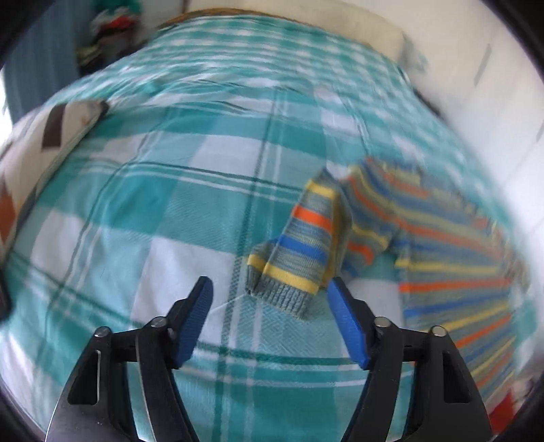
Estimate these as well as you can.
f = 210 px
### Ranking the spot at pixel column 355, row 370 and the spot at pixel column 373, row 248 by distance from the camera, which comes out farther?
spot at pixel column 373, row 248

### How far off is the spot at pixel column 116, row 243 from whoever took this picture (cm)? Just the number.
15.6

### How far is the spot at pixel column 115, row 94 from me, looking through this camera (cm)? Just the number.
33.2

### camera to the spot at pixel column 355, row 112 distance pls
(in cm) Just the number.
40.5

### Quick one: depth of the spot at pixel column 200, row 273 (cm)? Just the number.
15.6

